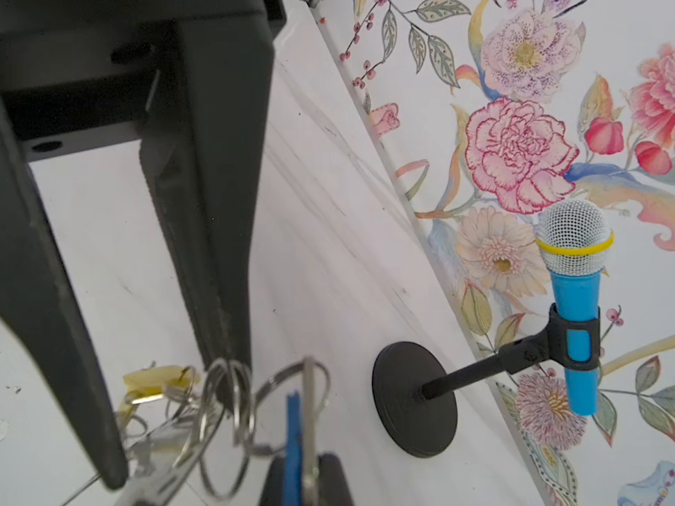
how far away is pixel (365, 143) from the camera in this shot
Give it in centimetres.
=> I'd estimate 71.6 cm.
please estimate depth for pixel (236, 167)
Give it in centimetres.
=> It's roughly 9.4 cm from the lens.
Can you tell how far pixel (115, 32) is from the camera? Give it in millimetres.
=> 78 mm or so.
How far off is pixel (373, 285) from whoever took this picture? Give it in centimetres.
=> The depth is 58.9 cm.
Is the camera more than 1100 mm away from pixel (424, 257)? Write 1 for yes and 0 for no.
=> 0
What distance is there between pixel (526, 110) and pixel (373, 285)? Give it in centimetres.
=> Close to 29.2 cm.
